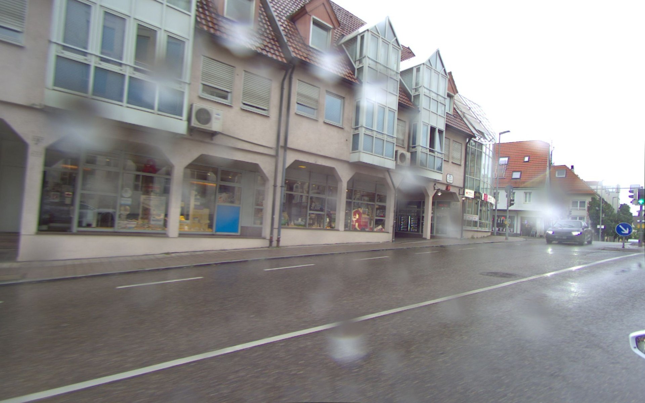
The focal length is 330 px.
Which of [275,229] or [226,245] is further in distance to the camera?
[275,229]

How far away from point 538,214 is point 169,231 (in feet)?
138

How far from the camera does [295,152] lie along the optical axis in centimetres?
1262

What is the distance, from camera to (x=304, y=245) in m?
13.0

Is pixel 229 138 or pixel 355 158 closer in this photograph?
pixel 229 138

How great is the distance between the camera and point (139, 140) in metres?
9.31

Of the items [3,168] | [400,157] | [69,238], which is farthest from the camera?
[400,157]

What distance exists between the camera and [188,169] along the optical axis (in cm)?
1461

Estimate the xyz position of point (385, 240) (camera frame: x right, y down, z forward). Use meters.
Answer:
(2.77, 1.63, 15.25)

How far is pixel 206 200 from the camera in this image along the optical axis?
1609 centimetres

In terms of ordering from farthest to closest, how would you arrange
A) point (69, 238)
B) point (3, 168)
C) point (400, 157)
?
point (400, 157) > point (3, 168) > point (69, 238)

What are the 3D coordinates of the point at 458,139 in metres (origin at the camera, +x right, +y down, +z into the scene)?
(8.07, -3.74, 20.04)

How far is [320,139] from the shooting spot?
13277mm

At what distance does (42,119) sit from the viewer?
796cm

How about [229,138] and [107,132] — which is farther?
[229,138]

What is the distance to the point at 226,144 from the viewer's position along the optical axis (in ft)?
35.8

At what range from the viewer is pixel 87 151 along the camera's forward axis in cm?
1233

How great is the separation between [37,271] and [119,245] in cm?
177

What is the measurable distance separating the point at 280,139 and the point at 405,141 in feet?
24.4

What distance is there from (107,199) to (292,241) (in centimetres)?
752

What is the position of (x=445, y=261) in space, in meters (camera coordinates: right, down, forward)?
(3.44, 1.57, 9.44)

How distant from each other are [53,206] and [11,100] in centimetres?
736

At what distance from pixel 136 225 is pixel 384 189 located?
12.8m
